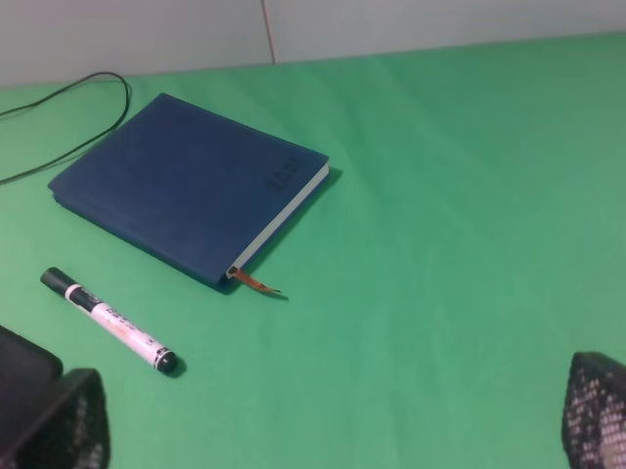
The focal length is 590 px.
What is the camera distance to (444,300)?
431mm

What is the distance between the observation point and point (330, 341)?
0.42 meters

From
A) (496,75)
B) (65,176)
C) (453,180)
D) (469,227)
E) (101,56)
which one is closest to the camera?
(469,227)

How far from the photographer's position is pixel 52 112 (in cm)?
64.8

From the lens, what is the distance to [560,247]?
1.483 feet

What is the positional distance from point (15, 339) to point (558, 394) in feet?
1.24

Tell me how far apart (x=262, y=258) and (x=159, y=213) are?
99 millimetres

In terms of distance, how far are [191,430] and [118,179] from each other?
0.823 ft

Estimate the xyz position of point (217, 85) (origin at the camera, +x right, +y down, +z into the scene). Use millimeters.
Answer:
(-106, -164, 650)

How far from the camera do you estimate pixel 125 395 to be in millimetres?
407

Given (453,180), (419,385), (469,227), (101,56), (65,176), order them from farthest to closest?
(101,56) > (65,176) > (453,180) > (469,227) > (419,385)

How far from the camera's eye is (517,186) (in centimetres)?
50.0

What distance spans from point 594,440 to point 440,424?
27.5 centimetres

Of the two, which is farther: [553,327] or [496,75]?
[496,75]

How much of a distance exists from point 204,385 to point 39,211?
253 millimetres

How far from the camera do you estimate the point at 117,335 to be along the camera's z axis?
42.7 centimetres

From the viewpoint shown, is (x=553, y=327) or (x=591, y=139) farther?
(x=591, y=139)

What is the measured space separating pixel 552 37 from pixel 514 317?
36.8cm

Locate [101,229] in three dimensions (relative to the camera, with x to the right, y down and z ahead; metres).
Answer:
(-0.185, -0.006, 0.518)

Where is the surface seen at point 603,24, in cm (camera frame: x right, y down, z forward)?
(30.3, -22.2, 63.2)

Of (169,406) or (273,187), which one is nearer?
(169,406)

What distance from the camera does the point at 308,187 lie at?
506 mm

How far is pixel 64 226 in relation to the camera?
20.70 inches
